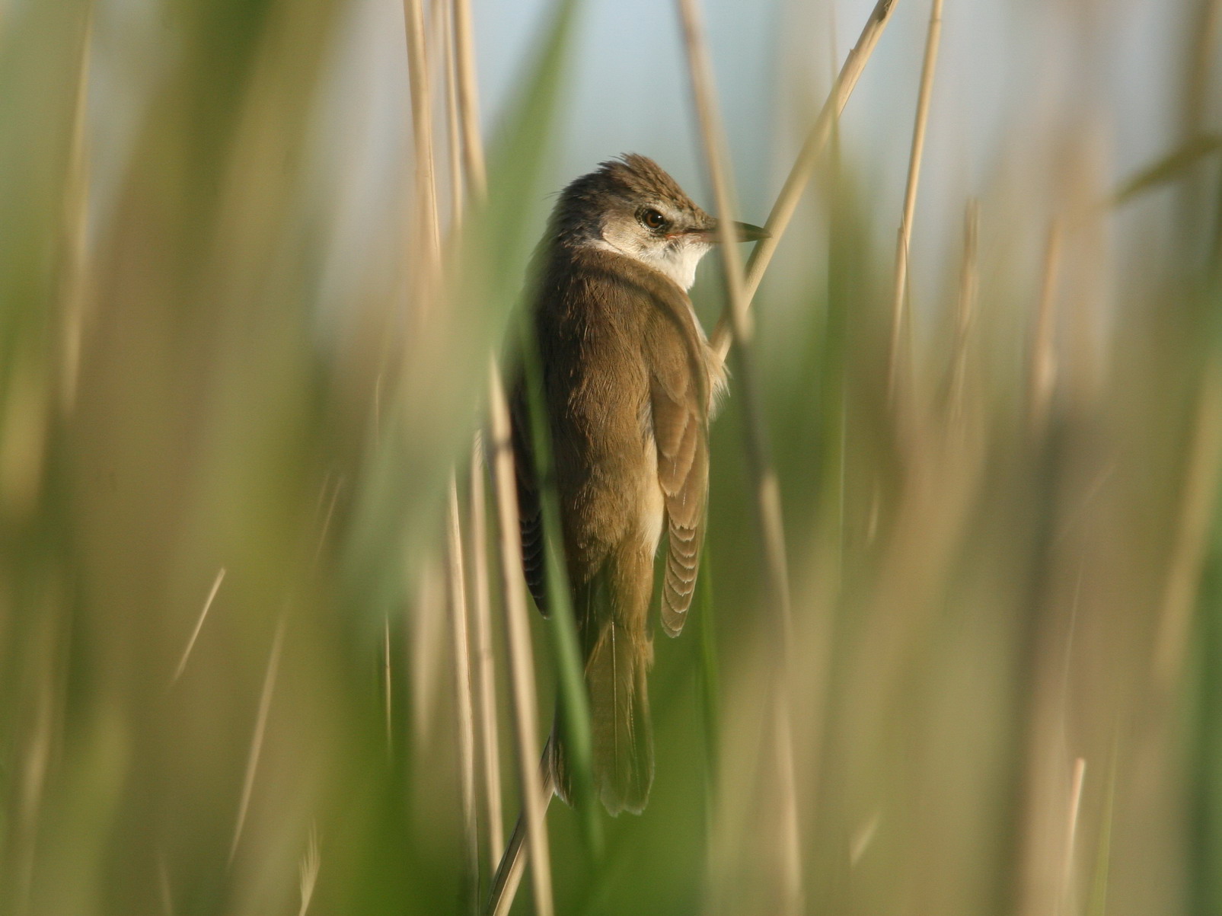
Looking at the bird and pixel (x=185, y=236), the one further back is the bird.
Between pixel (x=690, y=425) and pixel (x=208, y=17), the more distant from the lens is pixel (x=690, y=425).
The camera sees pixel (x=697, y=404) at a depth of 0.48 meters.
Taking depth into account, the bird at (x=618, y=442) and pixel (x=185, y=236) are 0.18 meters apart.
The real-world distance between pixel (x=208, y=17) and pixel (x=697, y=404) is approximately 0.21 meters.
